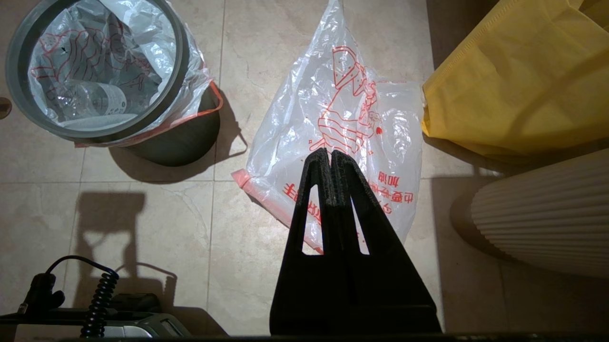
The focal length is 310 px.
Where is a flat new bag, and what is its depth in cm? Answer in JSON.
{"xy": [333, 109], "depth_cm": 63.2}
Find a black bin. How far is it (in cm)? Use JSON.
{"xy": [181, 137], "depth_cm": 57.7}
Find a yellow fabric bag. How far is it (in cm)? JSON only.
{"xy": [513, 71], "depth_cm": 45.9}
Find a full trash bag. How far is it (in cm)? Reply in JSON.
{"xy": [138, 29], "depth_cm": 48.6}
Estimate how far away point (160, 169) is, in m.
0.69
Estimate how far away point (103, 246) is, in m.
0.65
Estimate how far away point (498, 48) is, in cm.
46.0
